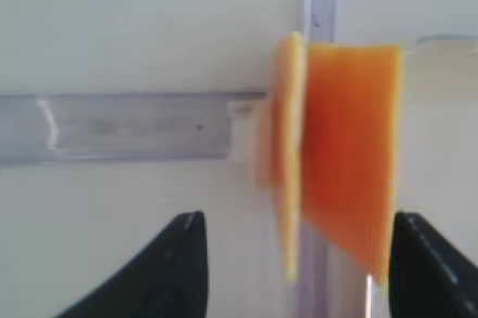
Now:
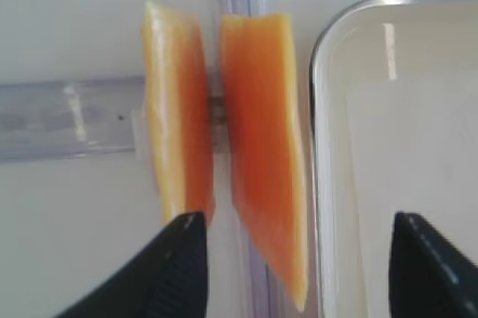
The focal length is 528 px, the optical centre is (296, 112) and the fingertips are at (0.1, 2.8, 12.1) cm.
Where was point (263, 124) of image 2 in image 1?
[359, 133]
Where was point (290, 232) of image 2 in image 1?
[380, 227]
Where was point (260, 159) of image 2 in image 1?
[350, 162]
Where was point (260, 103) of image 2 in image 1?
[358, 115]
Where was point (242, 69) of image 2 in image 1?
[334, 88]
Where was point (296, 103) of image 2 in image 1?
[399, 116]
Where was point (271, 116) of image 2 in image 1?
[372, 126]
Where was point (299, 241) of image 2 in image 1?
[387, 236]
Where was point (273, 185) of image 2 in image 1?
[364, 185]
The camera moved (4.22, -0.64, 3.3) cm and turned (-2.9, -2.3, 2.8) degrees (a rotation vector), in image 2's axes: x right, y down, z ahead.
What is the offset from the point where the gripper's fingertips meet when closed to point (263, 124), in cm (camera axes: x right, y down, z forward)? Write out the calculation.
Same point in image 1: (359, 133)
Lens distortion: small
With the camera's turn undone = (359, 133) rotated by (2.9, 2.3, -2.8) degrees = (381, 103)
Disparity in x = 381 − 263 = 118 px
Pixels from centre = 381 − 296 = 85 px
Depth = (focal length × move right − pixels from centre × move ahead) / disparity = (528 × 4.22 − 85 × 3.3) / 118 = (2228.16 − 280.5) / 118 = 1947.66 / 118 = 16.5 cm
Right of the camera = (x − centre x) × depth / focal length = (263 − 296) × 16.5 / 528 = -1.0 cm
Down from the camera = (y − centre y) × depth / focal length = (124 − 112) × 16.5 / 528 = 0.4 cm
From the fingertips = (right, down, depth) − fingertips = (-1.0, 0.4, 16.5) − (0.1, 2.8, 12.1) = (-1.1, -2.4, 4.4) cm
Would closing now pinch that exact spot? no
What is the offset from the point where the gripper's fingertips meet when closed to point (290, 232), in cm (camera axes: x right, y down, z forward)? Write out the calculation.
Same point in image 1: (380, 227)
Lens distortion: small
With the camera's turn undone = (380, 227) rotated by (2.9, 2.3, -2.8) degrees = (406, 195)
Disparity in x = 406 − 290 = 116 px
Pixels from centre = 406 − 296 = 110 px
Depth = (focal length × move right − pixels from centre × move ahead) / disparity = (528 × 4.22 − 110 × 3.3) / 116 = (2228.16 − 363) / 116 = 1865.16 / 116 = 16.1 cm
Right of the camera = (x − centre x) × depth / focal length = (290 − 296) × 16.1 / 528 = -0.2 cm
Down from the camera = (y − centre y) × depth / focal length = (232 − 112) × 16.1 / 528 = 3.7 cm
From the fingertips = (right, down, depth) − fingertips = (-0.2, 3.7, 16.1) − (0.1, 2.8, 12.1) = (-0.3, 0.9, 4.0) cm
Would closing now pinch that exact spot? no
